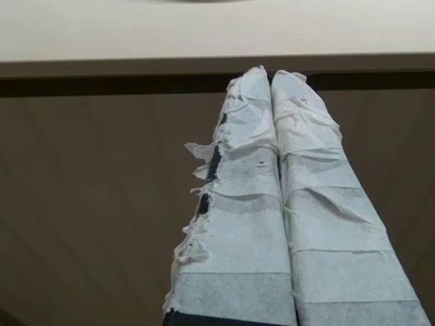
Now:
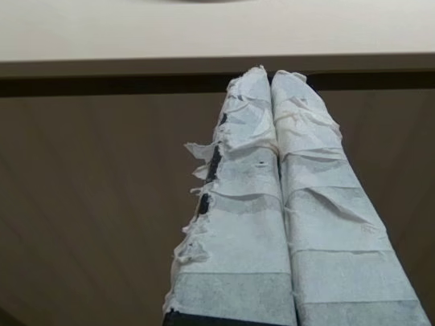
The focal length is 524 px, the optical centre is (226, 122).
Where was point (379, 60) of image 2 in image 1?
[379, 60]
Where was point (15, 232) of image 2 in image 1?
[14, 232]
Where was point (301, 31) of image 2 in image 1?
[300, 31]
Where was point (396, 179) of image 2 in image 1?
[395, 179]
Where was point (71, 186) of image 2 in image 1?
[71, 186]
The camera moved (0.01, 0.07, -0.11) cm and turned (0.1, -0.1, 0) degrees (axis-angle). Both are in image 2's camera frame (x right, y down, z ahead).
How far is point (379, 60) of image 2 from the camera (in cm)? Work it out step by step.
Same point in image 1: (379, 60)
Lens distortion: small
Without the rotation = (379, 60) rotated by (-0.1, 0.1, 0) degrees = (380, 61)
Disparity in x = 380 - 379 = 1 px, too small to triangulate
Depth by eye ~ 31.4 cm
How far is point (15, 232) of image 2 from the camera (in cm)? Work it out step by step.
Same point in image 1: (14, 232)
Lens distortion: small
Without the rotation = (14, 232) rotated by (-0.1, 0.1, 0) degrees = (15, 233)
Disparity in y = 233 - 232 = 1 px, too small to triangulate
Depth by eye ~ 52.9 cm
